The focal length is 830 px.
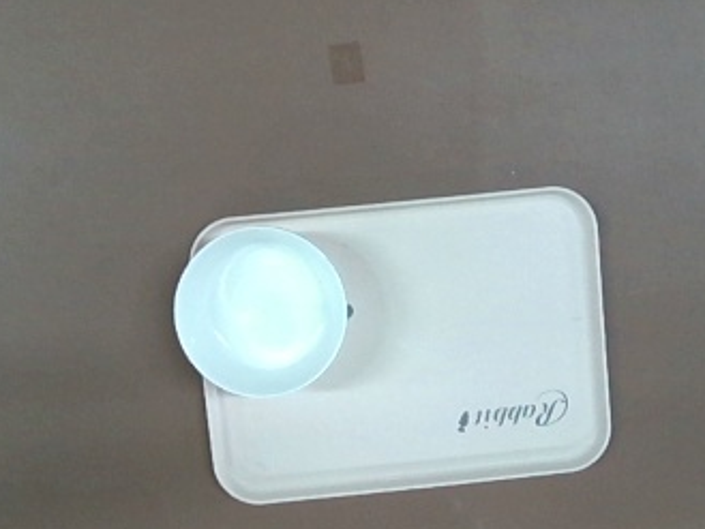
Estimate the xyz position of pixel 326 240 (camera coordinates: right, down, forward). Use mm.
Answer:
(-19, -17, 624)

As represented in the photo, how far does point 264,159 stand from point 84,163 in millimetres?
134

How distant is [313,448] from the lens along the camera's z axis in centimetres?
63.7

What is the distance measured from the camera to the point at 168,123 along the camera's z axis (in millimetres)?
617

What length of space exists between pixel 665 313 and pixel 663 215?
76 millimetres

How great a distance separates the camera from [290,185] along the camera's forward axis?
2.042 feet

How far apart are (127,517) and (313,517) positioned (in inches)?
5.67

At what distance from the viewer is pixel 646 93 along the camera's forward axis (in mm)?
621

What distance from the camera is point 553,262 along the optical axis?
0.628 metres

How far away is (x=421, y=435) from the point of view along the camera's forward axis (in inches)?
25.08

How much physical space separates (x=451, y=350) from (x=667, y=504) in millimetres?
213

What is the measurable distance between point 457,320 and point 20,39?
385mm

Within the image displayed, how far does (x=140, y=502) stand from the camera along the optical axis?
2.096 feet

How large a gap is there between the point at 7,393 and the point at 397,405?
0.976ft

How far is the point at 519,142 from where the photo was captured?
24.52 inches

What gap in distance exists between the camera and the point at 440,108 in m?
0.620

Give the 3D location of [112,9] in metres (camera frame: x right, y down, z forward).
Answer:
(-0.176, -0.187, 0.610)

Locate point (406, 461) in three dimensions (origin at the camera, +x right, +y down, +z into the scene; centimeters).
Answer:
(4.1, 15.2, 63.8)
